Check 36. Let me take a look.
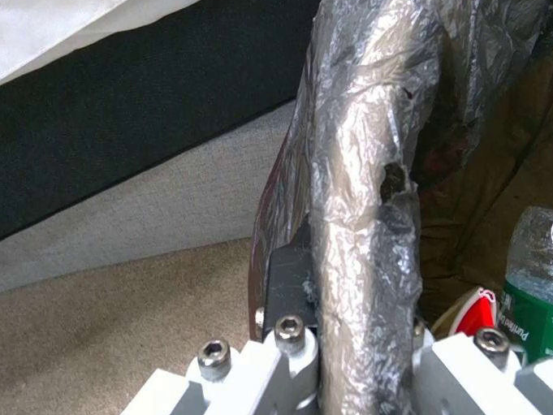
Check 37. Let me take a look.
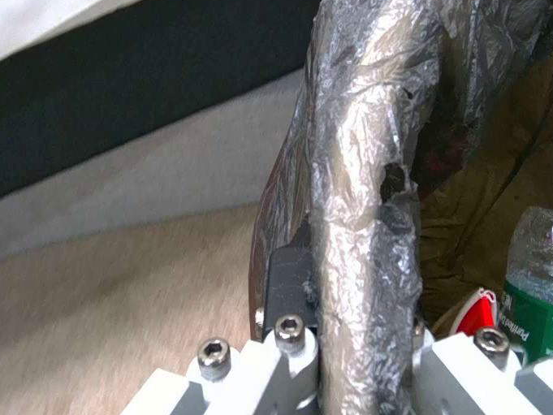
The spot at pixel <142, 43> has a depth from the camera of 44 centimetres.
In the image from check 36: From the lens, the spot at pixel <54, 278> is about 63 centimetres away.
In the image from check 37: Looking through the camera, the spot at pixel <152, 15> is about 43 centimetres away.
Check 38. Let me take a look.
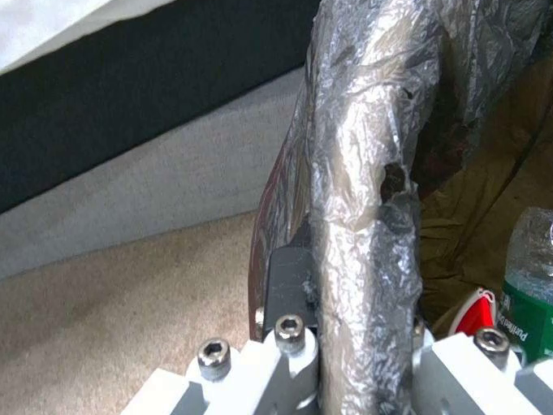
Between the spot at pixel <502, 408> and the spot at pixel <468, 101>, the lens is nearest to the spot at pixel <502, 408>.
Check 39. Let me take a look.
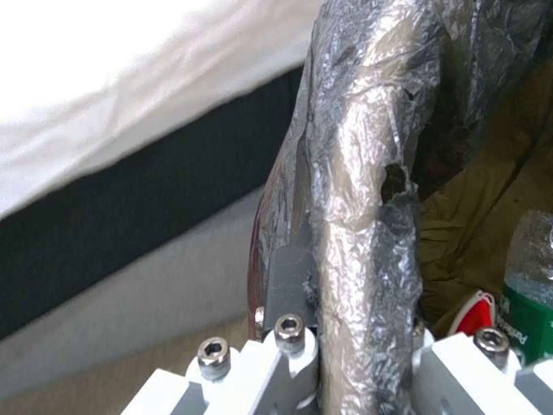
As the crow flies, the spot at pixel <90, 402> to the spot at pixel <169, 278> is 21 centimetres.
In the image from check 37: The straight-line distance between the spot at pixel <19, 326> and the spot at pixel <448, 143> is 69 centimetres.
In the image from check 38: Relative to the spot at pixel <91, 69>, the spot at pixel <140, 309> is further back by 19 centimetres.
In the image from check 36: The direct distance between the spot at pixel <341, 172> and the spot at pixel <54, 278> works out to 65 centimetres.
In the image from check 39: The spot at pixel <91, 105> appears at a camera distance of 37 centimetres.
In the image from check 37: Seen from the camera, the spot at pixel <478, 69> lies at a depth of 13 centimetres.
